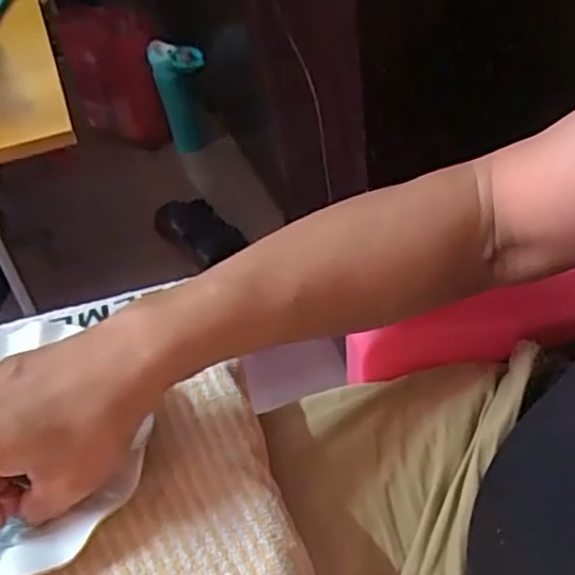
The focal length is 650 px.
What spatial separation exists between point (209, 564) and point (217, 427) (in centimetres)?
8.9

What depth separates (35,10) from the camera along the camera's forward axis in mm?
903

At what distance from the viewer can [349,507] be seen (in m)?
0.41

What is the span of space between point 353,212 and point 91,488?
0.21m

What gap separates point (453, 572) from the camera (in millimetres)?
363

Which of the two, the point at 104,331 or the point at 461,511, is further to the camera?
the point at 461,511

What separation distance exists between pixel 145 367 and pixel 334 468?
15.7 centimetres

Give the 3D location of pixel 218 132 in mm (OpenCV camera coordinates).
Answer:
(-125, -285, 1364)

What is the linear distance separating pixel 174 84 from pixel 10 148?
749 millimetres

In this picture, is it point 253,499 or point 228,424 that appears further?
point 228,424

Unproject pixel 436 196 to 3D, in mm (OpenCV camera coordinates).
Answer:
(88, -50, 388)

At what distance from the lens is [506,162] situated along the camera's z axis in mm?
388

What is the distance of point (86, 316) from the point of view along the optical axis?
1.642 ft

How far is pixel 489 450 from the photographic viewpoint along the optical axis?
1.314 ft

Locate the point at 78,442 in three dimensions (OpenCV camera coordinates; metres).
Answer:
(-0.102, 0.078, 0.327)

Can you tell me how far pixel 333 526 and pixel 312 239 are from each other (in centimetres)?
18.4

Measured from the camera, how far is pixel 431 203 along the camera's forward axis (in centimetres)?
38.8

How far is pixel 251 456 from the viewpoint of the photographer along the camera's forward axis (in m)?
0.39

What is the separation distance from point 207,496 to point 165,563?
4.5 centimetres

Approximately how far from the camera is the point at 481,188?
0.39 metres
